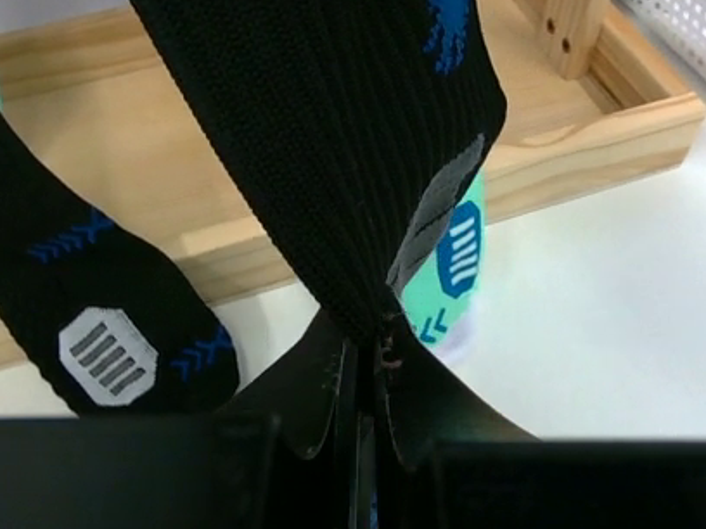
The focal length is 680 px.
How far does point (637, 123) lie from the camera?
15.33 inches

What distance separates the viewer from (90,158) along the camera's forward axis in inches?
17.96

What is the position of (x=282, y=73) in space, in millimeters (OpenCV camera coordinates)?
(-10, -27, 93)

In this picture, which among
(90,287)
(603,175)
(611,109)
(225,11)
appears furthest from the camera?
(611,109)

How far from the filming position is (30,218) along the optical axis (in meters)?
0.303

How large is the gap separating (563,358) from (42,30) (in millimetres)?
408

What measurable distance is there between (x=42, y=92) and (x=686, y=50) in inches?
18.56

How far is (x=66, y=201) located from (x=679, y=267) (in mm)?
333

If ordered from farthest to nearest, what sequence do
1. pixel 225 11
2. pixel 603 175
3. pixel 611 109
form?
1. pixel 611 109
2. pixel 603 175
3. pixel 225 11

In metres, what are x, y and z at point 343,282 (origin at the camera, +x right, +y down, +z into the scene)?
(-0.001, 0.003, 0.108)

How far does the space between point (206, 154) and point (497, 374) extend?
0.780 ft

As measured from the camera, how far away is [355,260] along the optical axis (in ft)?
0.355

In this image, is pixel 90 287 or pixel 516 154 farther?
pixel 516 154

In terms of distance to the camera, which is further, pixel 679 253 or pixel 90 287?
pixel 679 253

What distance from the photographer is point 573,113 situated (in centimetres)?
46.0

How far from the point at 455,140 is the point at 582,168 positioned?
294 millimetres

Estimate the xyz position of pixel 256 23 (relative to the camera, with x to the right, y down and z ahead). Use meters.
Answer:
(-0.013, -0.032, 0.089)

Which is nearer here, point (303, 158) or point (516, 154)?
point (303, 158)

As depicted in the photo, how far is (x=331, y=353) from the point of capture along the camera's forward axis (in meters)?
0.105

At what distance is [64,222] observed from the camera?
0.309m

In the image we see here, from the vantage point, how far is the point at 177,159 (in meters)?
0.452

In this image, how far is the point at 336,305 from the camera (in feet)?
0.358

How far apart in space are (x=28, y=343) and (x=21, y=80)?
0.246 m
